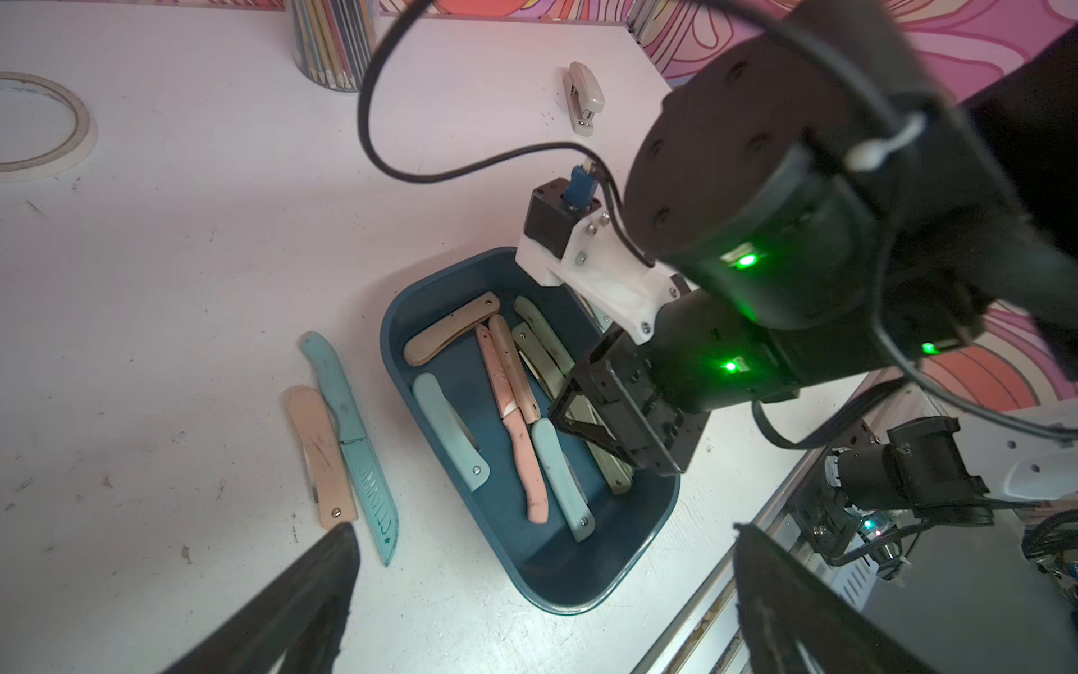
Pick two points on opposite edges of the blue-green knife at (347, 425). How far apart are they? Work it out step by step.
Real span ≈ 16.3 cm
Edge pixels: (312, 331), (394, 549)
Apparent span = √((394 - 312)² + (549 - 331)²) = 233 px
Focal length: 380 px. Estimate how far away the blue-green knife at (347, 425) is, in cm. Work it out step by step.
Depth = focal length × real span / apparent span = 380 × 16.3 / 233 = 26.6 cm
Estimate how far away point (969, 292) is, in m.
0.110
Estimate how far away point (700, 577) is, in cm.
33.5
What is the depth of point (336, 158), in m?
0.370
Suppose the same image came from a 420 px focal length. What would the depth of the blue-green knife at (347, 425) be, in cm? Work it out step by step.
Depth = focal length × real span / apparent span = 420 × 16.3 / 233 = 29.4 cm
